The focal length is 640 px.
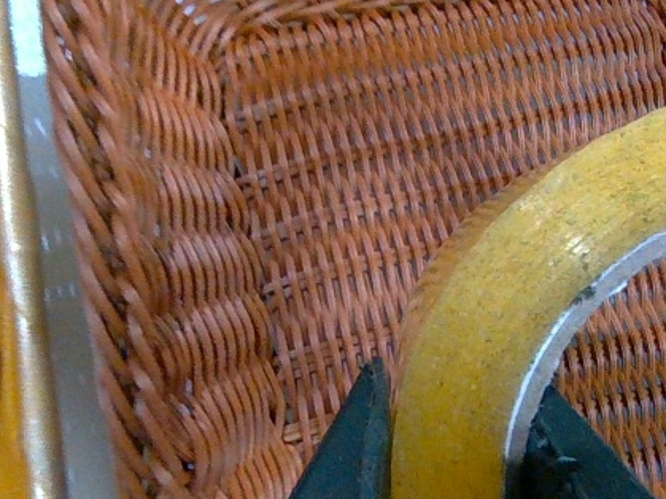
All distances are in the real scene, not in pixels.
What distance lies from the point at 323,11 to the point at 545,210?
17.1 centimetres

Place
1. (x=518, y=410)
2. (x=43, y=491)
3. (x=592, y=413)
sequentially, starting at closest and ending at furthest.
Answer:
(x=518, y=410), (x=43, y=491), (x=592, y=413)

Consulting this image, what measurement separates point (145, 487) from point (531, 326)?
0.342 ft

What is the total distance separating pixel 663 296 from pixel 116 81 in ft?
0.632

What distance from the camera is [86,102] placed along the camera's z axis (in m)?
0.155

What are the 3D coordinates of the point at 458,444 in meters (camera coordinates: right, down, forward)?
(0.016, 0.025, 0.080)

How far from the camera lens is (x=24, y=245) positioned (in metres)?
0.154

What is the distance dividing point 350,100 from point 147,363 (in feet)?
0.392

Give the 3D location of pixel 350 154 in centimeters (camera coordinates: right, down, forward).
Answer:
(0.6, -3.3, 21.9)

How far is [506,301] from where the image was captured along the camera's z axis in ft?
0.261

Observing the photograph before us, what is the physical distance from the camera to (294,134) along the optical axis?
21.7cm

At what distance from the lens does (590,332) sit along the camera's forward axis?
21.5 cm

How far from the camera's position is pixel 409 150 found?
22.3cm

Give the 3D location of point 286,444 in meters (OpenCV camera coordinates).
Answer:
(-0.014, 0.060, 0.197)

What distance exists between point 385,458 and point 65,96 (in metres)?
0.119

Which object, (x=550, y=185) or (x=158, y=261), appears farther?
(x=158, y=261)

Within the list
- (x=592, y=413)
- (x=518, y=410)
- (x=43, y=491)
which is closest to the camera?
(x=518, y=410)

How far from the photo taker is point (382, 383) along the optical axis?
3.58 inches

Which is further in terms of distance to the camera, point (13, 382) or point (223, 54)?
point (223, 54)

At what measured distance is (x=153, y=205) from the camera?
0.165 metres

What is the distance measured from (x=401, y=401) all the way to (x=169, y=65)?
0.474 feet

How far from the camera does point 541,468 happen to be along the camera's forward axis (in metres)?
0.077
